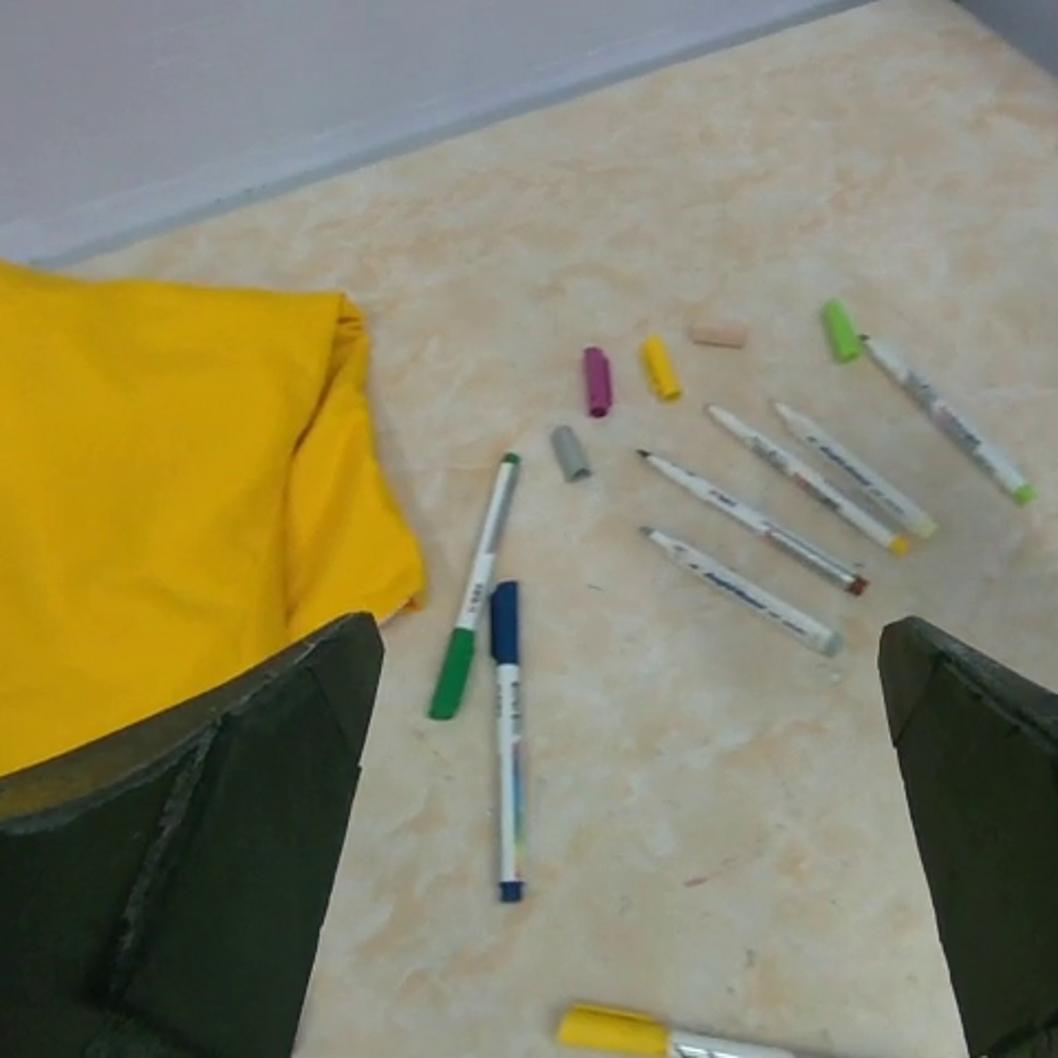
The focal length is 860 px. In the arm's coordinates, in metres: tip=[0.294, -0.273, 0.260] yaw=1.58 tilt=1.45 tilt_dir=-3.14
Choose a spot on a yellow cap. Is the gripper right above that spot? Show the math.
Yellow cap: at (607, 1023)
Spot straight below the gripper: (614, 898)
Gap right in the picture ≈ -0.002 m
Gap up in the picture ≈ -0.046 m
Picture right, in the arm's axes = (cos(yaw), sin(yaw)) = (cos(1.58), sin(1.58)) = (-0.009, 1.000)
Picture up, in the arm's axes = (-sin(yaw), cos(yaw)) = (-1.000, -0.009)
Move = gap right * picture right + gap up * picture up = -0.002 * (-0.009, 1.000) + (-0.046) * (-1.000, -0.009) = (0.046, -0.002) m
Goal = tip + move = (0.294, -0.273) + (0.046, -0.002) = (0.340, -0.275) m
Length of the move = sqrt(0.046^2 + (-0.002)^2) = 0.046 m
Lined up (within 0.02 m)? 0.046 >= 0.02, so no
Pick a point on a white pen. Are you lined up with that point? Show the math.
White pen: at (754, 439)
Spot straight below the gripper: (614, 898)
Gap right in the picture ≈ 0.072 m
Gap up in the picture ≈ 0.226 m
Picture right, in the arm's axes = (cos(yaw), sin(yaw)) = (cos(1.58), sin(1.58)) = (-0.009, 1.000)
Picture up, in the arm's axes = (-sin(yaw), cos(yaw)) = (-1.000, -0.009)
Move = gap right * picture right + gap up * picture up = 0.072 * (-0.009, 1.000) + 0.226 * (-1.000, -0.009) = (-0.227, 0.070) m
Goal = tip + move = (0.294, -0.273) + (-0.227, 0.070) = (0.067, -0.203) m
Length of the move = sqrt((-0.227)^2 + 0.070^2) = 0.238 m
Lined up (within 0.02 m)? 0.238 >= 0.02, so no
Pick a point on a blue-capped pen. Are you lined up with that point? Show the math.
Blue-capped pen: at (505, 596)
Spot straight below the gripper: (614, 898)
Gap right in the picture ≈ -0.053 m
Gap up in the picture ≈ 0.128 m
Picture right, in the arm's axes = (cos(yaw), sin(yaw)) = (cos(1.58), sin(1.58)) = (-0.009, 1.000)
Picture up, in the arm's axes = (-sin(yaw), cos(yaw)) = (-1.000, -0.009)
Move = gap right * picture right + gap up * picture up = -0.053 * (-0.009, 1.000) + 0.128 * (-1.000, -0.009) = (-0.128, -0.054) m
Goal = tip + move = (0.294, -0.273) + (-0.128, -0.054) = (0.166, -0.327) m
Length of the move = sqrt((-0.128)^2 + (-0.054)^2) = 0.139 m
Lined up (within 0.02 m)? 0.139 >= 0.02, so no
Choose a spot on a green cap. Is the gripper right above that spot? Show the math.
Green cap: at (843, 331)
Spot straight below the gripper: (614, 898)
Gap right in the picture ≈ 0.129 m
Gap up in the picture ≈ 0.305 m
Picture right, in the arm's axes = (cos(yaw), sin(yaw)) = (cos(1.58), sin(1.58)) = (-0.009, 1.000)
Picture up, in the arm's axes = (-sin(yaw), cos(yaw)) = (-1.000, -0.009)
Move = gap right * picture right + gap up * picture up = 0.129 * (-0.009, 1.000) + 0.305 * (-1.000, -0.009) = (-0.306, 0.126) m
Goal = tip + move = (0.294, -0.273) + (-0.306, 0.126) = (-0.012, -0.147) m
Length of the move = sqrt((-0.306)^2 + 0.126^2) = 0.331 m
Lined up (within 0.02 m)? 0.331 >= 0.02, so no
